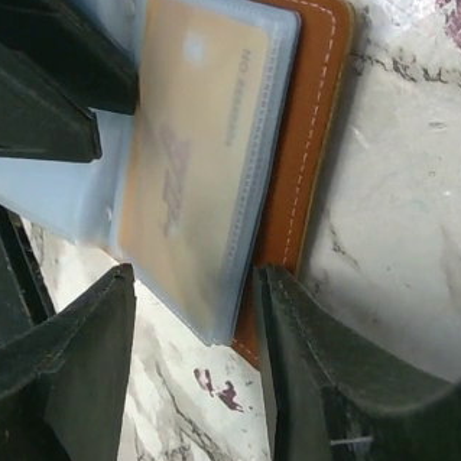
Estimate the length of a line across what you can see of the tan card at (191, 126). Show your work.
Physical span ≈ 8.5 cm
Opposite edges: (164, 293), (210, 11)
Span in the image = √((210 − 164)² + (293 − 11)²) = 286 px
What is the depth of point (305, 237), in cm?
14.9
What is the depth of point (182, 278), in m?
0.169
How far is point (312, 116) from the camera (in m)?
0.132
